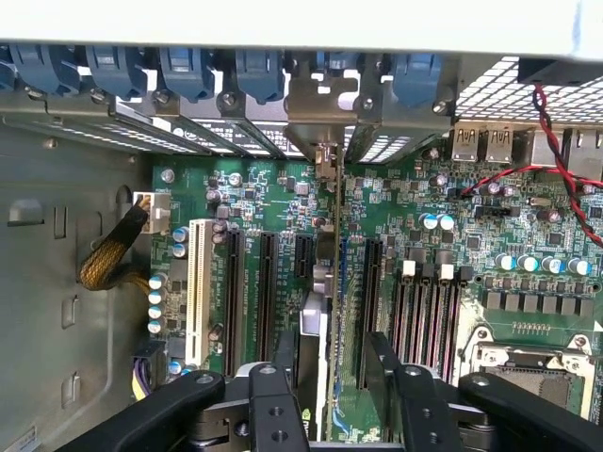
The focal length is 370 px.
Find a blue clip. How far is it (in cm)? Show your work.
Position in the image: (260, 77)
Edges: (236, 77), (284, 77)
Apparent span = 284 - 236 = 48 px
True span ≈ 1.3 cm
Depth = focal length · true span / apparent span = 370 · 1.3 / 48 = 10.0 cm
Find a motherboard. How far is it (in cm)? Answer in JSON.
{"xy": [480, 282], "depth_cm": 21.5}
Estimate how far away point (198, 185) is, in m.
0.223
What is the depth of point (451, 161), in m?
0.210
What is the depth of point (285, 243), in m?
0.222
